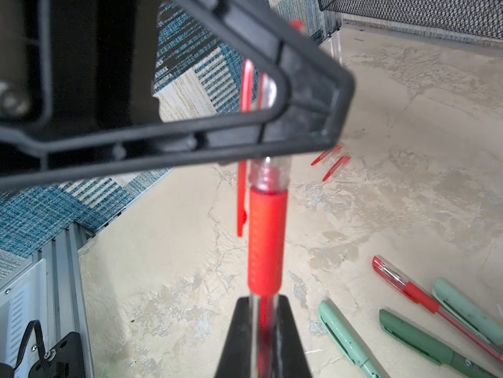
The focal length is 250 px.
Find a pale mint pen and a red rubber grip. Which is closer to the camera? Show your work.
Pale mint pen: at (343, 334), depth ≈ 23.5 cm
Red rubber grip: at (263, 267), depth ≈ 7.7 cm
Comparison: 7.7 < 23.5
Answer: red rubber grip
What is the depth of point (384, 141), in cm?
35.5
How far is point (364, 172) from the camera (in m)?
0.34
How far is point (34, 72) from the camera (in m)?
0.05
